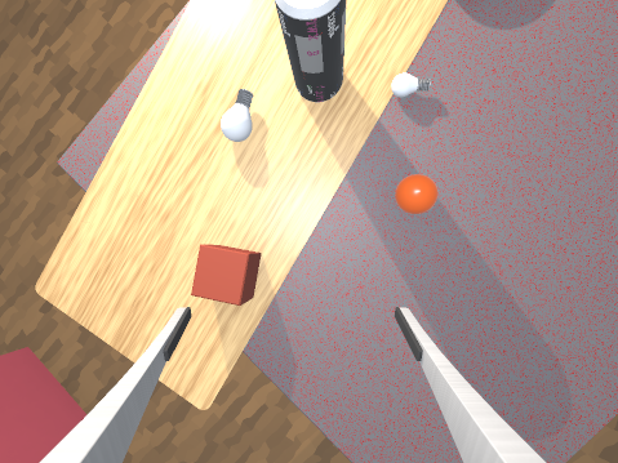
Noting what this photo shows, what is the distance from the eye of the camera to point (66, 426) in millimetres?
1154

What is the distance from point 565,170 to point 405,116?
16.6 centimetres

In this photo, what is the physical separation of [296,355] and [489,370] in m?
0.198

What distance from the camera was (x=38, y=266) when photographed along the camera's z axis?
1308mm

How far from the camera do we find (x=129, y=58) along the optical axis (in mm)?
1321

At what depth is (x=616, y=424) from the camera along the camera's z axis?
43.10 inches

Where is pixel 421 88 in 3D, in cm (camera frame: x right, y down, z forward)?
(11.4, -14.7, 32.9)

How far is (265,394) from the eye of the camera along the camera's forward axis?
1.196 m

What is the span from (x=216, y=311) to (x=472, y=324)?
0.275 metres

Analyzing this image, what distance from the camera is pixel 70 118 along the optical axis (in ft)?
4.369

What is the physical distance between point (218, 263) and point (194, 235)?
0.078 metres

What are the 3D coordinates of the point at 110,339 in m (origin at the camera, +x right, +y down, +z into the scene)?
(-0.240, 0.131, 0.356)

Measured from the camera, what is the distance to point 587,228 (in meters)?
0.322

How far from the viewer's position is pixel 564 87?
331 mm
